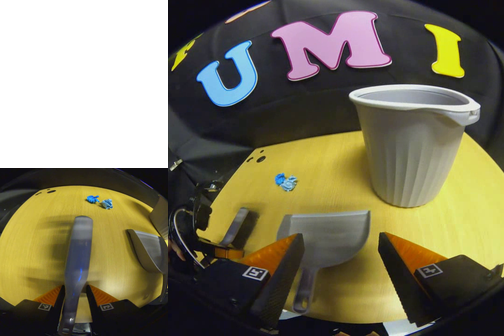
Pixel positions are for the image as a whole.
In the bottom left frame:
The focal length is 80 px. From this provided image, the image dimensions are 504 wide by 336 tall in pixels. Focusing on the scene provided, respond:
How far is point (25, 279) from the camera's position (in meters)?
0.13

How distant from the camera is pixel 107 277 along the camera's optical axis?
151mm

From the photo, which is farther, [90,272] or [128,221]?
[128,221]

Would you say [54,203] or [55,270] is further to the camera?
[54,203]

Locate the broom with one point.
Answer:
[78, 261]

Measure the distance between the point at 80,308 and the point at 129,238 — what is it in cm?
24.5

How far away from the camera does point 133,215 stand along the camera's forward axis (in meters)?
0.23

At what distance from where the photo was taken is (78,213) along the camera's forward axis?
0.20m

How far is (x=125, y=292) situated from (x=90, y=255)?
142 millimetres

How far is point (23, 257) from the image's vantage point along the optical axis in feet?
0.47

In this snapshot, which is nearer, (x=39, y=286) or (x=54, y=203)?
(x=39, y=286)

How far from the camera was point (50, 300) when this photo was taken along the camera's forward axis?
7.5 centimetres

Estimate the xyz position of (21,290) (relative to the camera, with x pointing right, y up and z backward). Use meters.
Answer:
(-0.155, -0.114, -0.115)

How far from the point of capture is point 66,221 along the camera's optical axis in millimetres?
187

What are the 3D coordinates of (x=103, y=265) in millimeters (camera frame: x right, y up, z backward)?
(45, -33, -159)

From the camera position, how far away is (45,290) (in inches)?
5.02

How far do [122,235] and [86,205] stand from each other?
0.548ft

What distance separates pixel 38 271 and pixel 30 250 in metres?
0.06
